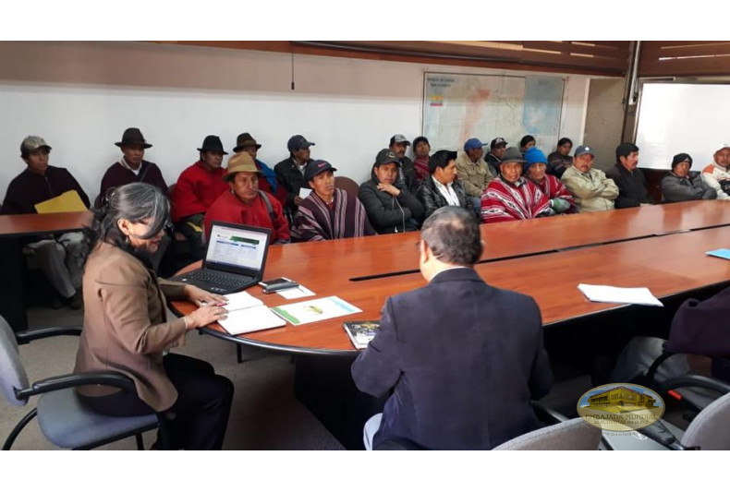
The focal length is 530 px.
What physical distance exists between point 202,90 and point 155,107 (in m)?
0.46

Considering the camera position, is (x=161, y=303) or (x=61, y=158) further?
(x=61, y=158)

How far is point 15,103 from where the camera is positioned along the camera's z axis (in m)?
4.21

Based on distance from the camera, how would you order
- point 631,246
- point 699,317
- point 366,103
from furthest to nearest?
point 366,103
point 631,246
point 699,317

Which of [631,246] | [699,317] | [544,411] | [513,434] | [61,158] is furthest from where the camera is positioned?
[61,158]

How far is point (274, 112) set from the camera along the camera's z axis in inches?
209

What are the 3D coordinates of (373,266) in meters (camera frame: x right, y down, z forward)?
(0.04, 0.10, 2.62)

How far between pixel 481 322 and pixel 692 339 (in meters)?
1.17

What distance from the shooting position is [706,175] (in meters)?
5.90

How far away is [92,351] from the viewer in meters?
1.71

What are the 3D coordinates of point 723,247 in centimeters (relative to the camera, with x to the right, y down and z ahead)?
(214, 1, 316)

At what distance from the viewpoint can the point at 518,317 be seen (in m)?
1.38

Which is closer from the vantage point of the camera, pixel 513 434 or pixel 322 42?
pixel 513 434

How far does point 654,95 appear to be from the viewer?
7289mm

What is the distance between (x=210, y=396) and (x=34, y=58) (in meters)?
3.70

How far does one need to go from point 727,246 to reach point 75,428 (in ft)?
11.5

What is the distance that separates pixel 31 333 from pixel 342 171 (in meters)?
4.23

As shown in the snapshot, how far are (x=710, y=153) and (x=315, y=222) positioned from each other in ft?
19.5

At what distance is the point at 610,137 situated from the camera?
305 inches

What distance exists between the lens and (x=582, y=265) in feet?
8.89

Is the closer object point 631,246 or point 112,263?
point 112,263

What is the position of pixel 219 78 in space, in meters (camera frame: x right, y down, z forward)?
(-1.37, -1.57, 4.98)

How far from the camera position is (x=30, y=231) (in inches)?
129
